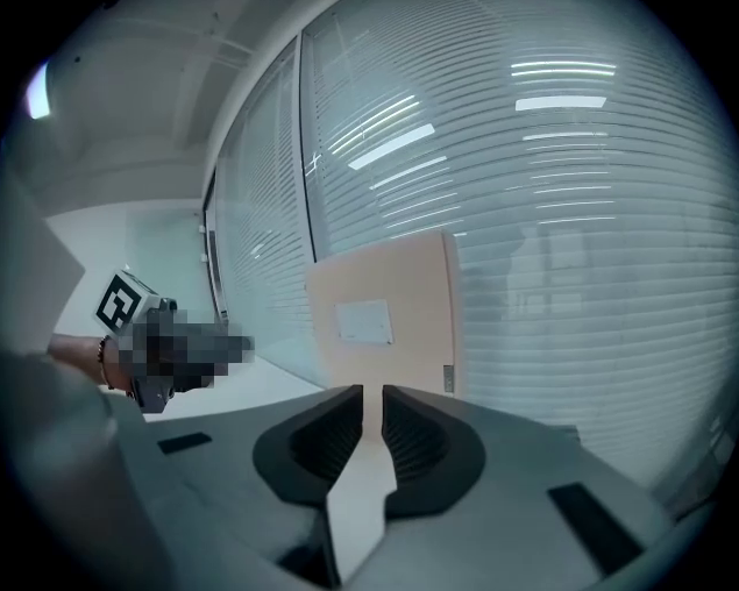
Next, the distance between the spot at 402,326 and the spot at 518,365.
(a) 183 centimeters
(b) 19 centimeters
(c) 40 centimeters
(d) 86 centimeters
(b)
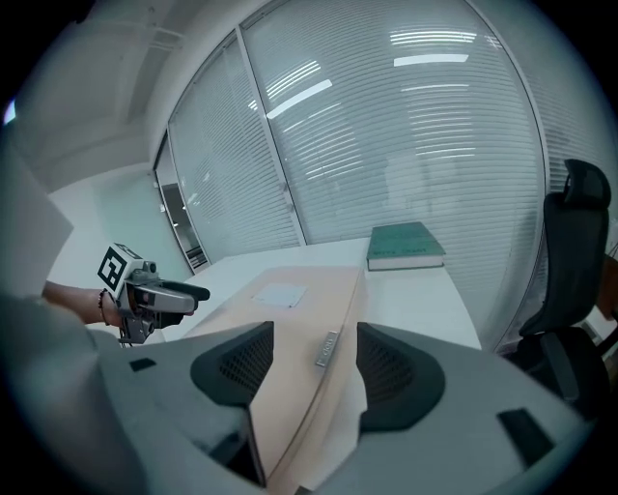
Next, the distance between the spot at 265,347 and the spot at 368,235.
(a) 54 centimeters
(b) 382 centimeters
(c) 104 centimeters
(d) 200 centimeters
(a)
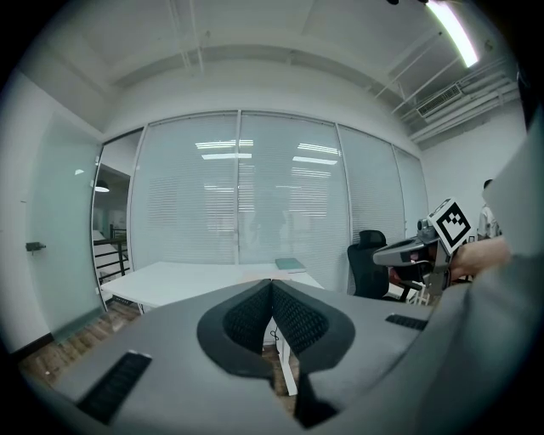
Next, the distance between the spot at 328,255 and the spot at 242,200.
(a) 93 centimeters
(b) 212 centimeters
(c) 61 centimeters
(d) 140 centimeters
(a)
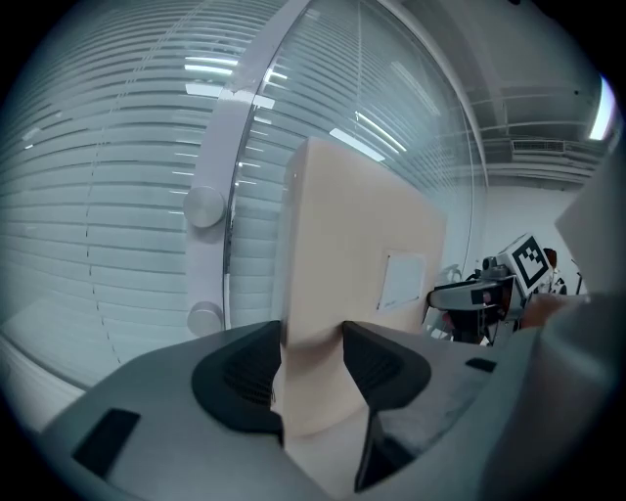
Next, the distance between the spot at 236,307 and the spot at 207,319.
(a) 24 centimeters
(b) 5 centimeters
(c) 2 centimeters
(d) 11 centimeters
(b)
